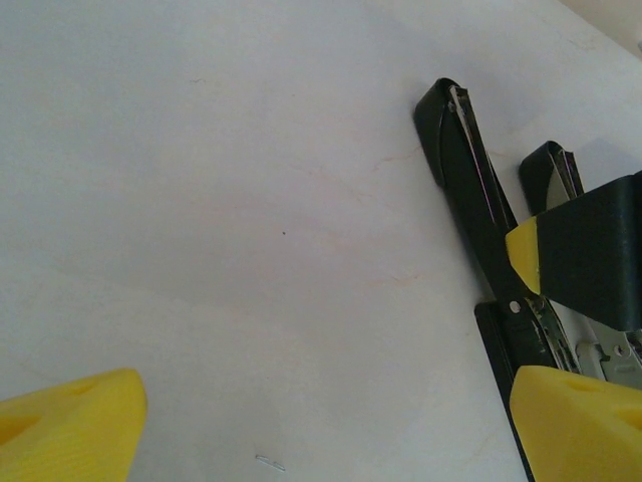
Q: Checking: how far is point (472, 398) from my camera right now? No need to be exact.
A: 20 cm.
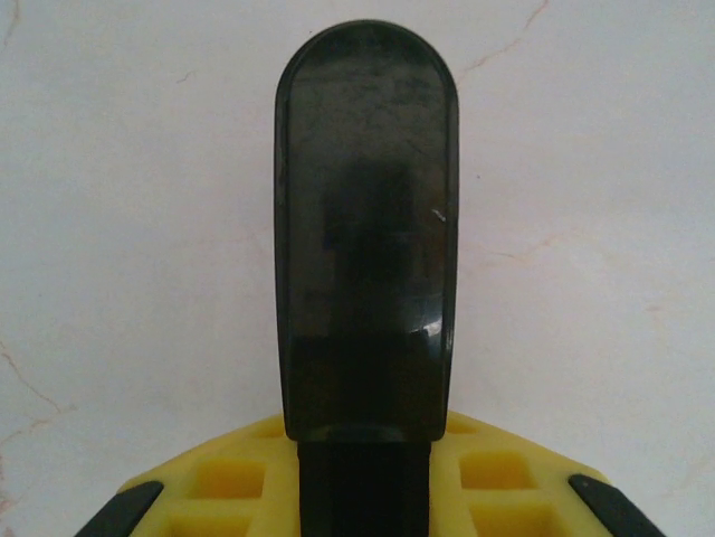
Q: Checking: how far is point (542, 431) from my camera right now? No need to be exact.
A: 15 cm.
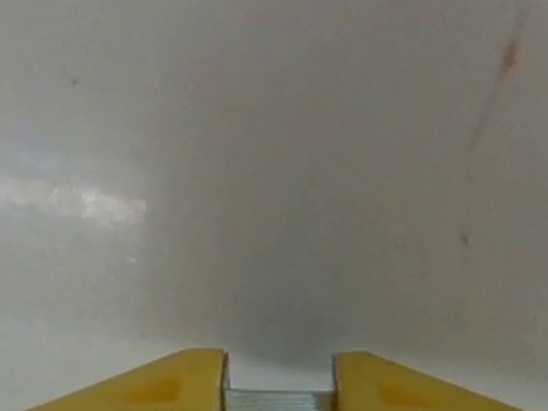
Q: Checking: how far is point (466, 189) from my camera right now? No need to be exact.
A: 10 cm.
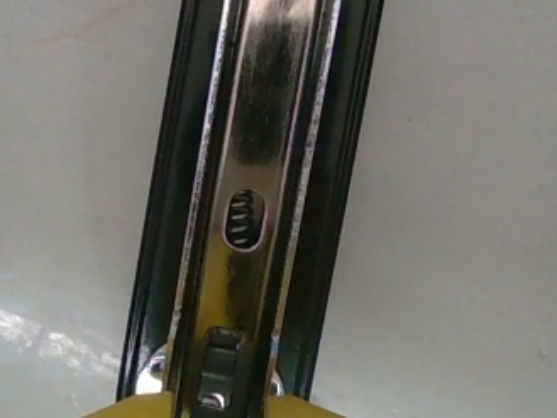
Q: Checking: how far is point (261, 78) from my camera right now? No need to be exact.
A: 9 cm.
